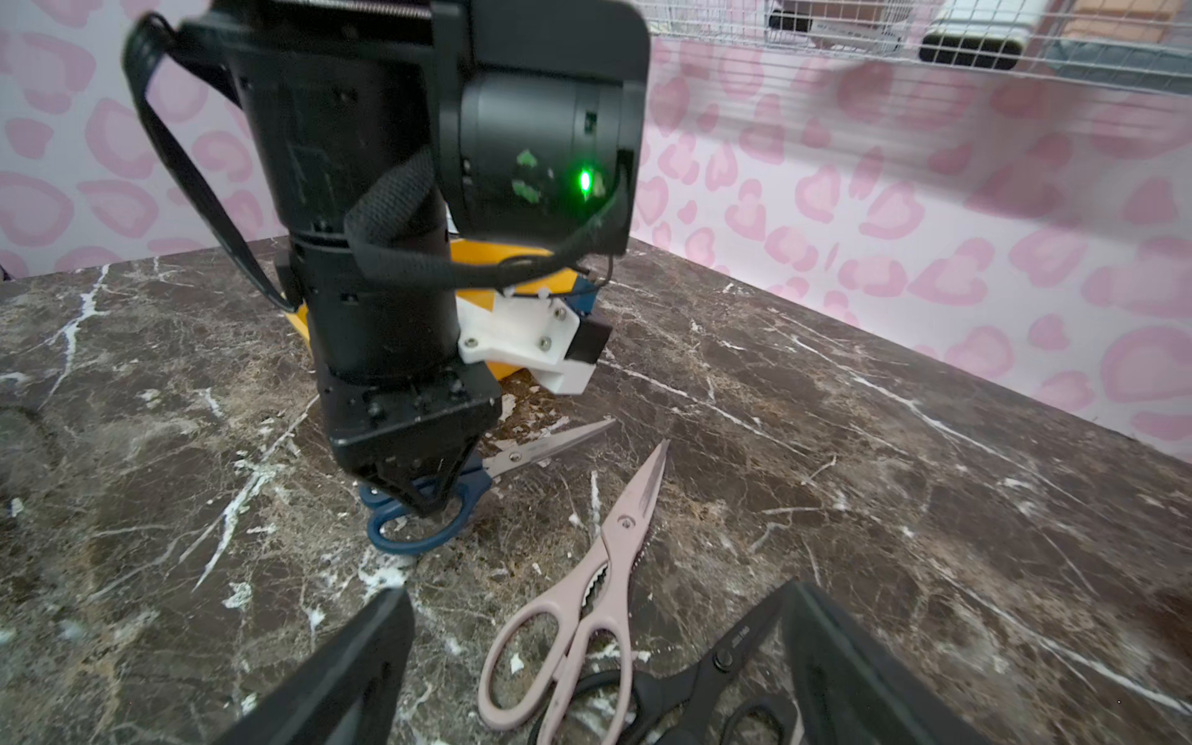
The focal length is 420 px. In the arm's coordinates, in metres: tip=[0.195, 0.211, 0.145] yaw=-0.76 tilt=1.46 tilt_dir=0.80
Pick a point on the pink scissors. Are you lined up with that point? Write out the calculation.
Pink scissors: pixel (606, 567)
Going straight down, the gripper lands: below the image
Gap right in the image ≈ 0.017 m
Gap up in the image ≈ 0.095 m
Image right, in the arm's axes = (cos(yaw), sin(yaw)) = (cos(-0.76), sin(-0.76)) = (0.725, -0.689)
Image up, in the arm's axes = (-sin(yaw), cos(yaw)) = (0.689, 0.725)
Move = gap right × image right + gap up × image up = 0.017 × (0.725, -0.689) + 0.095 × (0.689, 0.725) = (0.078, 0.057) m
Target = tip + move = (0.195, 0.211) + (0.078, 0.057) = (0.273, 0.268) m
Distance to move = √(0.078² + 0.057²) = 0.097 m
Lined up (within 0.02 m)? 0.097 ≥ 0.02, so no
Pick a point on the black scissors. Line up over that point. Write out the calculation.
Black scissors: pixel (710, 670)
Going straight down, the gripper lands: below the image
Gap right in the image ≈ 0.069 m
Gap up in the image ≈ 0.049 m
Image right, in the arm's axes = (cos(yaw), sin(yaw)) = (cos(-0.76), sin(-0.76)) = (0.725, -0.689)
Image up, in the arm's axes = (-sin(yaw), cos(yaw)) = (0.689, 0.725)
Move = gap right × image right + gap up × image up = 0.069 × (0.725, -0.689) + 0.049 × (0.689, 0.725) = (0.084, -0.012) m
Target = tip + move = (0.195, 0.211) + (0.084, -0.012) = (0.279, 0.199) m
Distance to move = √(0.084² + (-0.012)²) = 0.085 m
Lined up before moving (within 0.02 m)? 0.085 ≥ 0.02, so no
